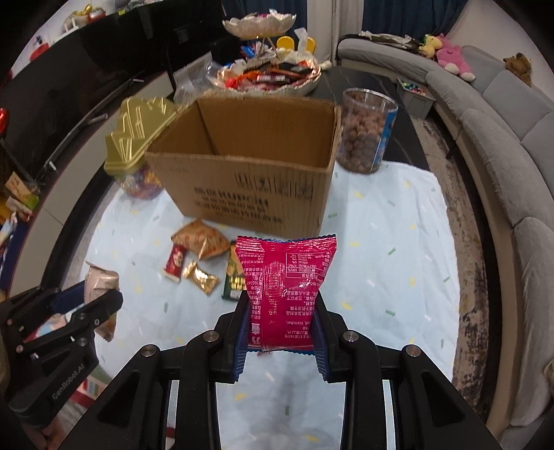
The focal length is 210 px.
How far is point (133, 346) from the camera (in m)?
0.247
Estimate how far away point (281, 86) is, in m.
0.404
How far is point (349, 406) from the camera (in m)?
0.045
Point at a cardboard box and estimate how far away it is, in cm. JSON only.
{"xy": [251, 163], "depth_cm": 19.2}
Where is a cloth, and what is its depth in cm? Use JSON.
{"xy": [391, 281], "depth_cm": 27.7}
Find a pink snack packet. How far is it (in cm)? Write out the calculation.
Location: (283, 274)
Edges: (286, 241), (287, 349)
Span in pixels = sqrt((287 - 286)**2 + (349 - 241)**2) = 108 px
Physical span ~ 5.8 cm
Distance = focal length * physical span / span in pixels = 210 * 5.8 / 108 = 11.3 cm
